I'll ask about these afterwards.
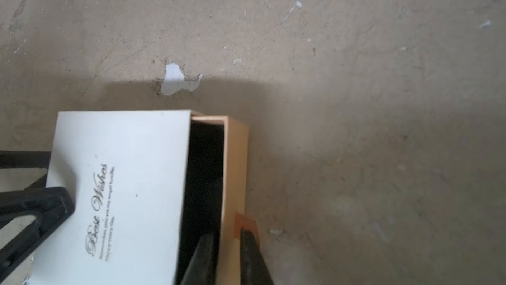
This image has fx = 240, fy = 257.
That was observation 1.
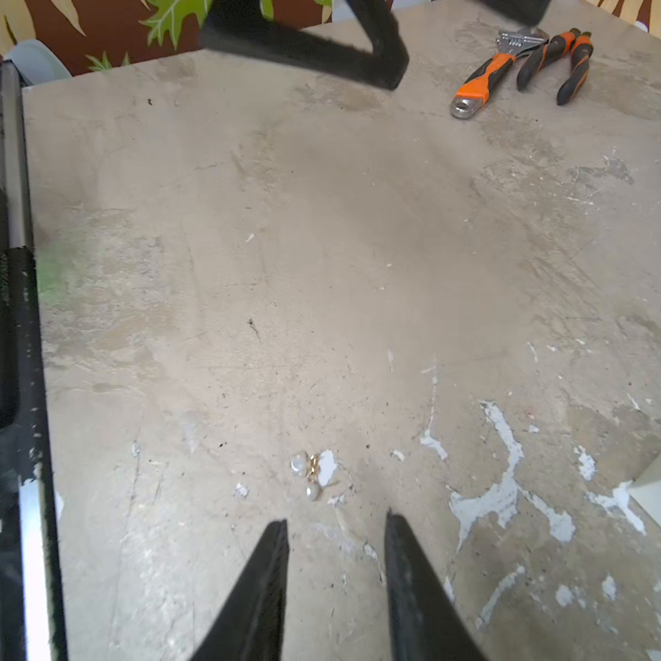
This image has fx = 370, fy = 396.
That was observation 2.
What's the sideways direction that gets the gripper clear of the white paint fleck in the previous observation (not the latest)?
Right
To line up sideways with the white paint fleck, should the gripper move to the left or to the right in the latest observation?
Right
